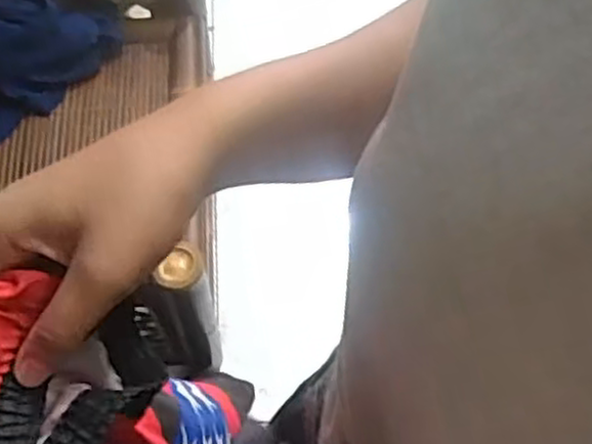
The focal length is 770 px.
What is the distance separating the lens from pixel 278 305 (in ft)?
3.863

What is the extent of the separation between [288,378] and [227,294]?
21.1 centimetres

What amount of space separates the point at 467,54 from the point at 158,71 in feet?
3.591

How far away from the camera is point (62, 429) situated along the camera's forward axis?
0.280 metres

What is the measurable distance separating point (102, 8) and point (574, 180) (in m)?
1.195

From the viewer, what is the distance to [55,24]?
1162mm

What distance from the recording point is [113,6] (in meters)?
1.266

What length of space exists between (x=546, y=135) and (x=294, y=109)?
0.455 ft

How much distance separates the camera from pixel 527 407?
200mm

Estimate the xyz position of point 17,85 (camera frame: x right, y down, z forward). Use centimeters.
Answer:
(-42.7, -21.0, 116.2)

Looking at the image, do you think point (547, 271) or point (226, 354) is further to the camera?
point (226, 354)

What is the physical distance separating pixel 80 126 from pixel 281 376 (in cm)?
52.8

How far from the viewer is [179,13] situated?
1302 millimetres

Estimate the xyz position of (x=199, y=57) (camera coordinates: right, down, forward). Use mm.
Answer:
(-168, -284, 1323)

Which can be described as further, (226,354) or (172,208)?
(226,354)

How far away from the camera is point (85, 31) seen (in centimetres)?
119.8

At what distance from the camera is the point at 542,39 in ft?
0.678

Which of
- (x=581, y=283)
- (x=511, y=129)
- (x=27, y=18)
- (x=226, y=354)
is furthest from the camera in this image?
(x=226, y=354)

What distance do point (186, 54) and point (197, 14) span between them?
7.0 centimetres

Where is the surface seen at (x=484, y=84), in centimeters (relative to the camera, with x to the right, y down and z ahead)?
(5.4, -3.9, 22.2)

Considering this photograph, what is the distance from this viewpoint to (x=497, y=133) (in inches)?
8.42

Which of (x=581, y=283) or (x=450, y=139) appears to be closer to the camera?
(x=581, y=283)

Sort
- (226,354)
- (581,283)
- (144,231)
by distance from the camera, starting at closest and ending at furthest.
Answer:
(581,283) → (144,231) → (226,354)
